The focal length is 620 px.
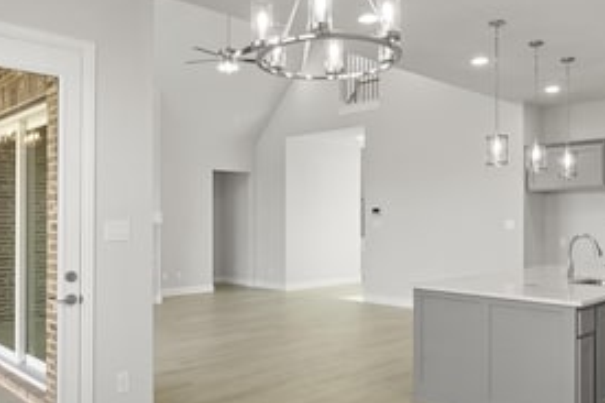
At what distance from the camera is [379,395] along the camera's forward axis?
474 centimetres

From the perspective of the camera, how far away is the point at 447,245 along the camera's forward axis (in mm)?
8731

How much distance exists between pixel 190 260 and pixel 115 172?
7.09 m

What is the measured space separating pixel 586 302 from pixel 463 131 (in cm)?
504

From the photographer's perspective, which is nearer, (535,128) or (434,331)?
(434,331)

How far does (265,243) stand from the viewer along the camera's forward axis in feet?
37.9

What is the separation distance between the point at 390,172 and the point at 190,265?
3836 mm

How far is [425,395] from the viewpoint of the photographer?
449cm

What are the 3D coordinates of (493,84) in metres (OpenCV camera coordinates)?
(2.10, -1.28, 6.88)

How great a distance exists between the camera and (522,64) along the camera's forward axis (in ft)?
19.8

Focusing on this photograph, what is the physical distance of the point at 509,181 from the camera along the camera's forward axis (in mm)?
8046

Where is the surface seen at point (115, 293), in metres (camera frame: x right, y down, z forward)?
(-1.14, 0.56, 3.71)

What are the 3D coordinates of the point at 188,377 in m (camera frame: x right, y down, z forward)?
(-0.97, 1.49, 5.18)

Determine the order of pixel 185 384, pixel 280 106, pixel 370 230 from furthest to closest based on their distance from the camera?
pixel 280 106 → pixel 370 230 → pixel 185 384

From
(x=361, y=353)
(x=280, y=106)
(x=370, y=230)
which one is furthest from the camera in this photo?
(x=280, y=106)

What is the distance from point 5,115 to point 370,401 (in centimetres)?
315

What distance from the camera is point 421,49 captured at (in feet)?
18.2

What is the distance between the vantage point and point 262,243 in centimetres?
1157

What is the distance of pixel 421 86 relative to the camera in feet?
29.8

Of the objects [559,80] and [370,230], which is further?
[370,230]

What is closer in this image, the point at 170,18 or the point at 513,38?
the point at 513,38

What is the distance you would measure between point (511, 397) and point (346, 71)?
2672mm

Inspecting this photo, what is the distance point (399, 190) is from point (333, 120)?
188 centimetres
